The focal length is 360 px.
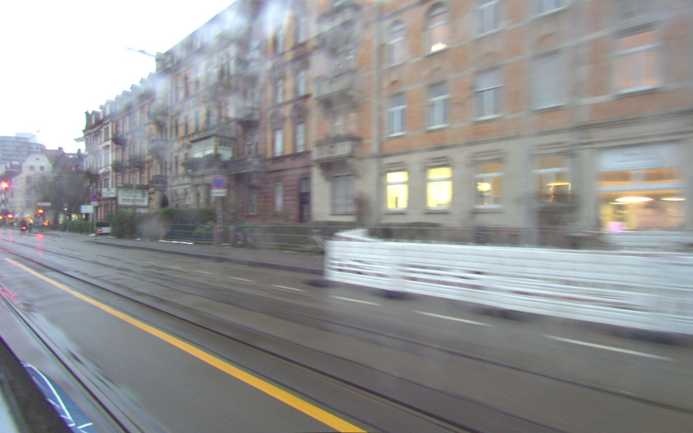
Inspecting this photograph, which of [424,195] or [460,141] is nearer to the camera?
[460,141]

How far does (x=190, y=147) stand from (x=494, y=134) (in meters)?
29.1

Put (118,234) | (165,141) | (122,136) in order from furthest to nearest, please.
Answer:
1. (122,136)
2. (165,141)
3. (118,234)

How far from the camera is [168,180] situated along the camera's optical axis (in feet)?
126

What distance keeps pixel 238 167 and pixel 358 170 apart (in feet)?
42.4

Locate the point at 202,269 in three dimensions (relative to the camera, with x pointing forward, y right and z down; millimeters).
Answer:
(11394, -4391, 1673)

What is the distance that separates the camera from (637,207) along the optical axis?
5998 millimetres

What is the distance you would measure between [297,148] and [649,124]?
18718 millimetres

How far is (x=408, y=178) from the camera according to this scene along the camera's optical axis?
2214 cm

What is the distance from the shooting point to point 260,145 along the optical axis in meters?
27.9

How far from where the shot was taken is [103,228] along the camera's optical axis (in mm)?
36704

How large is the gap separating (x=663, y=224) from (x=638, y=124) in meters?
9.32

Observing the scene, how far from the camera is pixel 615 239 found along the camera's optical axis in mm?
6188

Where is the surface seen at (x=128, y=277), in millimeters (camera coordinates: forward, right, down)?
(9431, -5566, 1579)

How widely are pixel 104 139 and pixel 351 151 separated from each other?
48087 millimetres

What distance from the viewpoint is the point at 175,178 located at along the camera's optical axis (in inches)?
1475

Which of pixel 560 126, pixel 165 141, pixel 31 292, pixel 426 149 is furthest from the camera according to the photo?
pixel 165 141

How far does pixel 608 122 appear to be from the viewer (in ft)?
43.4

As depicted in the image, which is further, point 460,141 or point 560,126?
point 460,141

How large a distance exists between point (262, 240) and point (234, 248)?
4.89 feet

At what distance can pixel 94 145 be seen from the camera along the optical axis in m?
57.1

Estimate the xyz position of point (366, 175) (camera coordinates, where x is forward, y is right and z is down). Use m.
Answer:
(20.68, 1.45, -2.20)

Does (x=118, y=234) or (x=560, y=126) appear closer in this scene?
(x=560, y=126)
